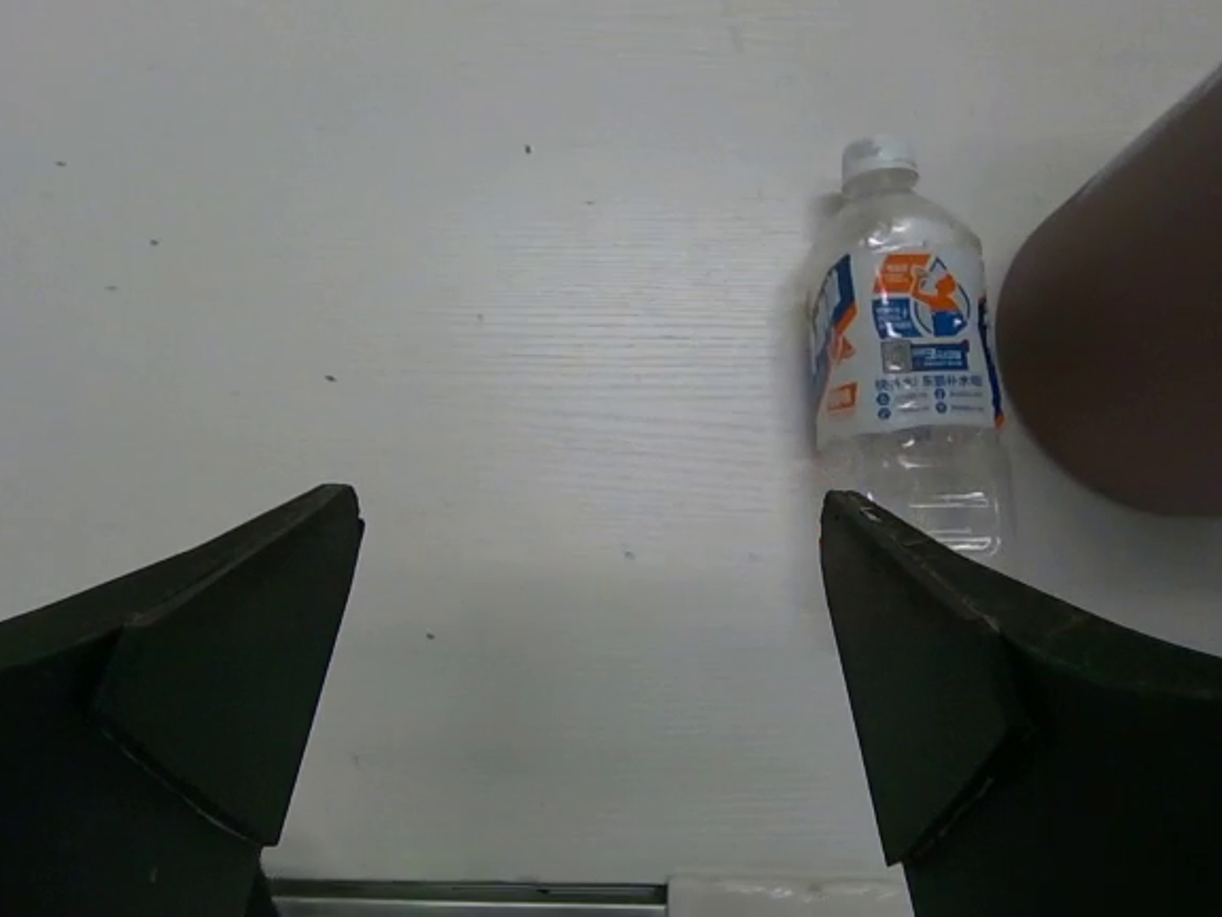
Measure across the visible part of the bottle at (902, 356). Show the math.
Physical size ≈ 6.8 cm
Endpoints: (811, 366), (990, 347)
Size in pixels = √((990 − 811)² + (366 − 347)²) = 180 px
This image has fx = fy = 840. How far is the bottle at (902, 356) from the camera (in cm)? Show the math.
Distance from the camera = focal length × physical size ÷ size in pixels = 840 × 6.8 ÷ 180 = 31.7 cm
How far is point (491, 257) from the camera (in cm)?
37.9
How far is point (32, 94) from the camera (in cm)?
38.5
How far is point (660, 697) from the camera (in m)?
0.35
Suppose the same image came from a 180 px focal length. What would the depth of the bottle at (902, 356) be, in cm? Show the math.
Distance from the camera = focal length × physical size ÷ size in pixels = 180 × 6.8 ÷ 180 = 6.8 cm
